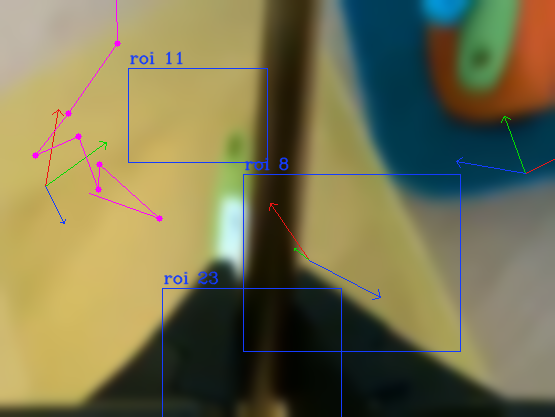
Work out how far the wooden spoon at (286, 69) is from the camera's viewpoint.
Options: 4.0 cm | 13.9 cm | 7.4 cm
7.4 cm
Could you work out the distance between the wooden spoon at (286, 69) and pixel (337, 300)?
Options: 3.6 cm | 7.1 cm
3.6 cm
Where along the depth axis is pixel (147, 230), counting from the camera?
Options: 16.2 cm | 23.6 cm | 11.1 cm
23.6 cm
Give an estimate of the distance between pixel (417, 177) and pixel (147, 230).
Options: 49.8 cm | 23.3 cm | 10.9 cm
10.9 cm
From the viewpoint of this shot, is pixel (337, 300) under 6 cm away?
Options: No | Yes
No
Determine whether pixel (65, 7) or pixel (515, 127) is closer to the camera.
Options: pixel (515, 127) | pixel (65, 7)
pixel (515, 127)
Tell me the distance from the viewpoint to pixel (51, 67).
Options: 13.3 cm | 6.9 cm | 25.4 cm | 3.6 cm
25.4 cm
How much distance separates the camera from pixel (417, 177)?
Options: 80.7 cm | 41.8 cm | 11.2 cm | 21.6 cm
21.6 cm
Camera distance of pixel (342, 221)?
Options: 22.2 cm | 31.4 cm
22.2 cm
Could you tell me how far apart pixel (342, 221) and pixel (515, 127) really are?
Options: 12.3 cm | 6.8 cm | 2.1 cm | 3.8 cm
6.8 cm
